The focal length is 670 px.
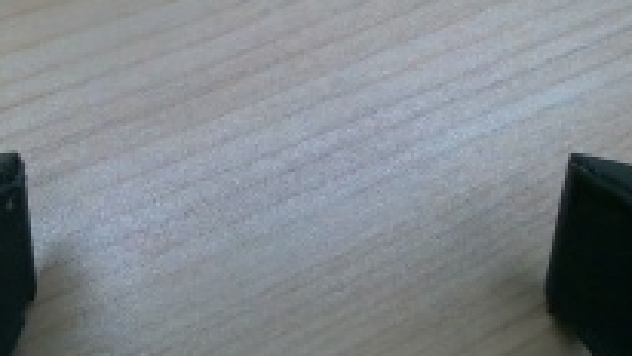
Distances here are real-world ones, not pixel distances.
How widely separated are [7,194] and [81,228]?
27 mm

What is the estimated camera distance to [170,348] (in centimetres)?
9.7

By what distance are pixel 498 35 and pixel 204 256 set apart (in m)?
0.07

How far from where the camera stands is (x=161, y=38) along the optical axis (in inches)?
4.78

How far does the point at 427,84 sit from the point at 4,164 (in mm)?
75

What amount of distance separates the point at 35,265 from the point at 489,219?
73 millimetres

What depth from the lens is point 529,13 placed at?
13.3 centimetres

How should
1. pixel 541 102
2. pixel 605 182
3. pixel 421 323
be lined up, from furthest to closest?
pixel 541 102
pixel 421 323
pixel 605 182

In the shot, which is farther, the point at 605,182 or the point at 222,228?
the point at 222,228

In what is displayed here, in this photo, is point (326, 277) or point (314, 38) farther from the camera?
point (314, 38)

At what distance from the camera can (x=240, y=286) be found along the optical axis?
0.337ft

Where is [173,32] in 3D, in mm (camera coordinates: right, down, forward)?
(-27, -28, 122)

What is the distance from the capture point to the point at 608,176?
0.276 ft

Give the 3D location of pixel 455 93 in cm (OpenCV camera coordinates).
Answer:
(2.4, -1.5, 12.3)

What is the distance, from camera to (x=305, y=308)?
0.10 m

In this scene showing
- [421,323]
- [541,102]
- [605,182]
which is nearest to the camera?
[605,182]

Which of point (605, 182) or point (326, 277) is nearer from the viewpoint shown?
point (605, 182)

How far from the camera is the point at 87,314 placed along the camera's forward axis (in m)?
0.10

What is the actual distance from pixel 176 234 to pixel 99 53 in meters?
0.04

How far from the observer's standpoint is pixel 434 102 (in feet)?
0.40

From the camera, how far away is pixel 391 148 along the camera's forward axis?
0.382 ft

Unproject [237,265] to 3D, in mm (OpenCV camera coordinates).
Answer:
(-12, 14, 104)

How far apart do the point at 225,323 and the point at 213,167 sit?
0.03 metres
